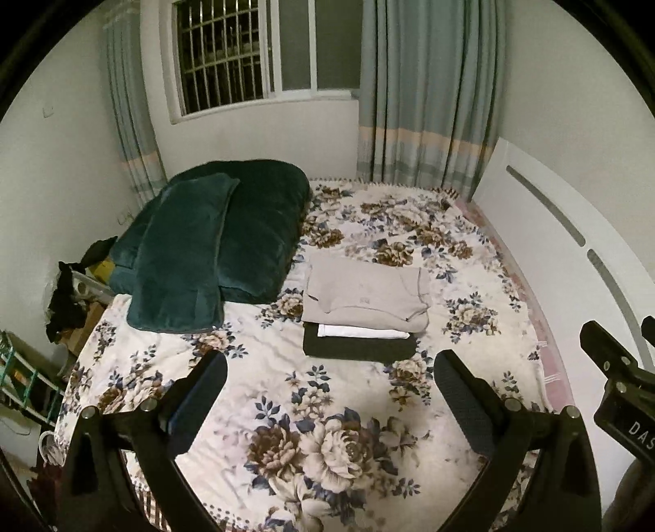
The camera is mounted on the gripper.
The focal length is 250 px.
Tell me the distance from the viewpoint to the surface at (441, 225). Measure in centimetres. 104.8 centimetres
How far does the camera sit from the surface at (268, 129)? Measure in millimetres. 1364 millimetres
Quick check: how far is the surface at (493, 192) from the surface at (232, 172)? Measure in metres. 1.376 metres
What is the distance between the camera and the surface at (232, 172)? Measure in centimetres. 100.5 centimetres
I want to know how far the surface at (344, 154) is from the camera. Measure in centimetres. 145.5 centimetres
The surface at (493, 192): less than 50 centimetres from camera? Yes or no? No
